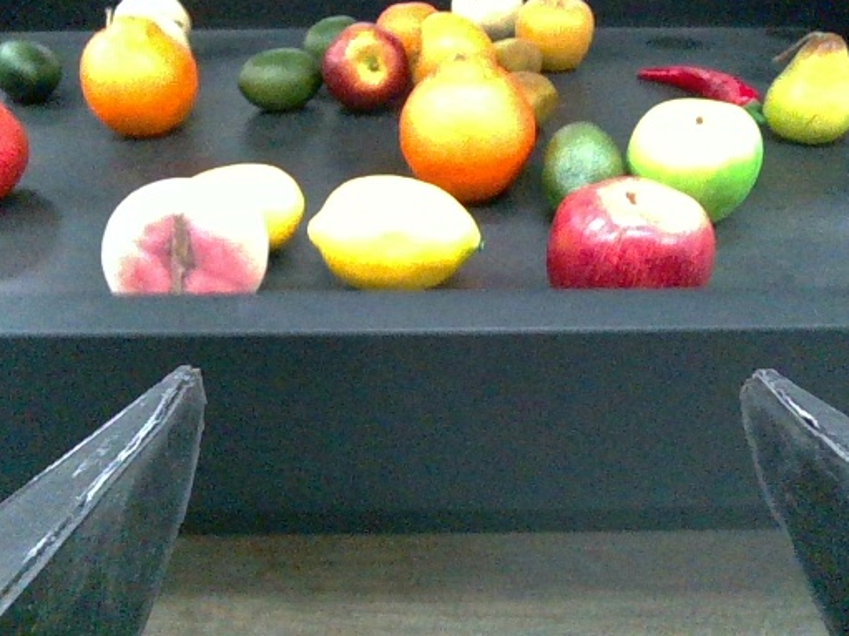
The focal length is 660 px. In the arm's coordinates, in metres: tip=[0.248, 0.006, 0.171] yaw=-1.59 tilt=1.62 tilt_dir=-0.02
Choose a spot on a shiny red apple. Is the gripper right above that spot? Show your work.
Shiny red apple: pixel (630, 234)
Going straight down, the gripper lands: below the picture
Gap right in the picture ≈ 0.088 m
Gap up in the picture ≈ 0.192 m
Picture right, in the arm's axes = (cos(yaw), sin(yaw)) = (cos(-1.59), sin(-1.59)) = (-0.019, -1.000)
Picture up, in the arm's axes = (-sin(yaw), cos(yaw)) = (1.000, -0.019)
Move = gap right · picture right + gap up · picture up = 0.088 · (-0.019, -1.000) + 0.192 · (1.000, -0.019) = (0.190, -0.092) m
New position = tip + move = (0.248, 0.006) + (0.190, -0.092) = (0.438, -0.086) m
Length of the move = √(0.190² + (-0.092)²) = 0.211 m
Lined up (within 0.02 m)? 0.211 ≥ 0.02, so no
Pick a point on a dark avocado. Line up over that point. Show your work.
Dark avocado: pixel (582, 160)
Going straight down, the gripper lands: below the picture
Gap right in the picture ≈ 0.099 m
Gap up in the picture ≈ 0.329 m
Picture right, in the arm's axes = (cos(yaw), sin(yaw)) = (cos(-1.59), sin(-1.59)) = (-0.019, -1.000)
Picture up, in the arm's axes = (-sin(yaw), cos(yaw)) = (1.000, -0.019)
Move = gap right · picture right + gap up · picture up = 0.099 · (-0.019, -1.000) + 0.329 · (1.000, -0.019) = (0.327, -0.105) m
New position = tip + move = (0.248, 0.006) + (0.327, -0.105) = (0.575, -0.099) m
Length of the move = √(0.327² + (-0.105)²) = 0.343 m
Already lined up (within 0.02 m)? 0.343 ≥ 0.02, so no
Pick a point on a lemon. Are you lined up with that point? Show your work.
Lemon: pixel (392, 231)
Going straight down, the gripper lands: below the picture
Gap right in the picture ≈ -0.021 m
Gap up in the picture ≈ 0.217 m
Picture right, in the arm's axes = (cos(yaw), sin(yaw)) = (cos(-1.59), sin(-1.59)) = (-0.019, -1.000)
Picture up, in the arm's axes = (-sin(yaw), cos(yaw)) = (1.000, -0.019)
Move = gap right · picture right + gap up · picture up = -0.021 · (-0.019, -1.000) + 0.217 · (1.000, -0.019) = (0.217, 0.017) m
New position = tip + move = (0.248, 0.006) + (0.217, 0.017) = (0.465, 0.023) m
Length of the move = √(0.217² + 0.017²) = 0.218 m
Lined up (within 0.02 m)? 0.218 ≥ 0.02, so no
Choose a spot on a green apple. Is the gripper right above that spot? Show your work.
Green apple: pixel (695, 156)
Going straight down, the gripper lands: below the picture
Gap right in the picture ≈ 0.163 m
Gap up in the picture ≈ 0.308 m
Picture right, in the arm's axes = (cos(yaw), sin(yaw)) = (cos(-1.59), sin(-1.59)) = (-0.019, -1.000)
Picture up, in the arm's axes = (-sin(yaw), cos(yaw)) = (1.000, -0.019)
Move = gap right · picture right + gap up · picture up = 0.163 · (-0.019, -1.000) + 0.308 · (1.000, -0.019) = (0.305, -0.169) m
New position = tip + move = (0.248, 0.006) + (0.305, -0.169) = (0.553, -0.163) m
Length of the move = √(0.305² + (-0.169)²) = 0.349 m
Lined up (within 0.02 m)? 0.349 ≥ 0.02, so no
